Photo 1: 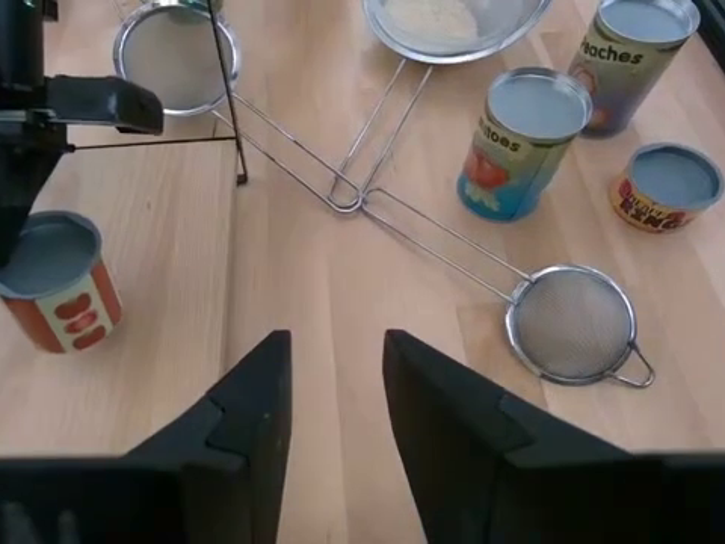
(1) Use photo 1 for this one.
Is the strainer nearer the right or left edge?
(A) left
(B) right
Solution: B
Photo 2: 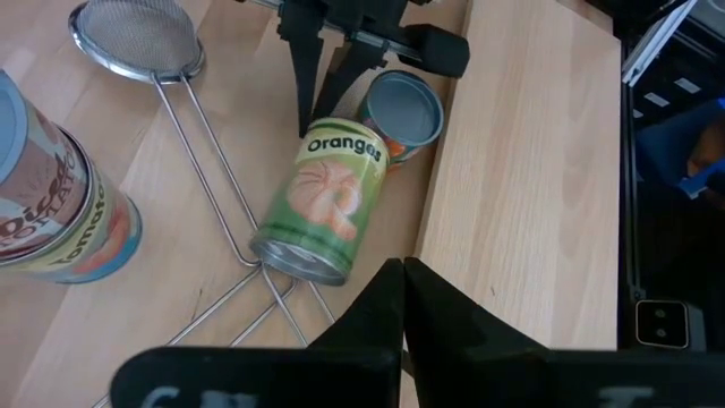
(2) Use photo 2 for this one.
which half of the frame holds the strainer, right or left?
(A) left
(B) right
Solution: A
